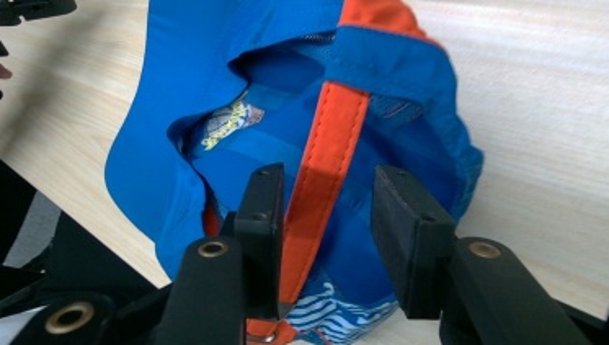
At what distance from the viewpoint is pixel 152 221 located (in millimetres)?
231

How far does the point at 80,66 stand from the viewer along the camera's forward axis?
0.326 m

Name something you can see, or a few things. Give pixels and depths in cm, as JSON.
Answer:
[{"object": "orange strap", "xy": [328, 149], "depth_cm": 11.0}]

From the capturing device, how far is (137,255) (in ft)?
0.778

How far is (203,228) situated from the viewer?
0.189 m

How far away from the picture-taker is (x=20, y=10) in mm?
264

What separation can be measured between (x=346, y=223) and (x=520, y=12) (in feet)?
0.423

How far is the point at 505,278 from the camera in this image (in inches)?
2.41

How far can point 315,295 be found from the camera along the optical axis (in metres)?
0.129

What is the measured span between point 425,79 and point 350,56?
24mm

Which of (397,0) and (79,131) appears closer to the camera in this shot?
(397,0)

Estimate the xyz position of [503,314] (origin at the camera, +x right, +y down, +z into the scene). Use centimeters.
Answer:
(3.0, 2.1, 5.3)

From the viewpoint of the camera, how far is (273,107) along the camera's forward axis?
0.209 metres

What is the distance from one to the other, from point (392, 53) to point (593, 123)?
0.095 meters

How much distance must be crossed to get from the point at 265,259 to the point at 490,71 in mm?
145

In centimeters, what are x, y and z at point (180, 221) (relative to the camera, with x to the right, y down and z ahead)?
(-7.1, 2.8, 20.1)

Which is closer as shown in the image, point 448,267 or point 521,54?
point 448,267

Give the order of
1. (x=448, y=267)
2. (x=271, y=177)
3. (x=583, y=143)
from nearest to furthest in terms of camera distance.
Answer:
(x=448, y=267), (x=271, y=177), (x=583, y=143)
